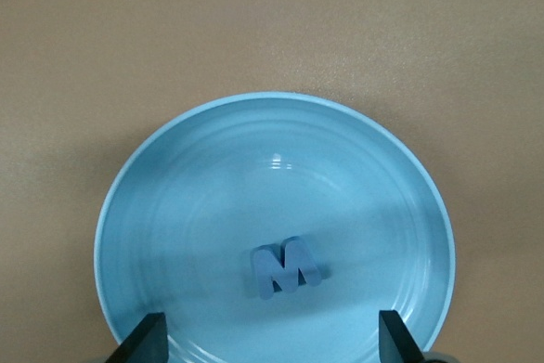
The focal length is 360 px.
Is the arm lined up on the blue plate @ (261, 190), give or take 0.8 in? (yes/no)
no
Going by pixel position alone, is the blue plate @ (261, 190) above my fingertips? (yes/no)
yes
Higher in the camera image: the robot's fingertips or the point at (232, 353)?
the robot's fingertips
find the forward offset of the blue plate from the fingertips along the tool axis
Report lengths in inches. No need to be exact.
2
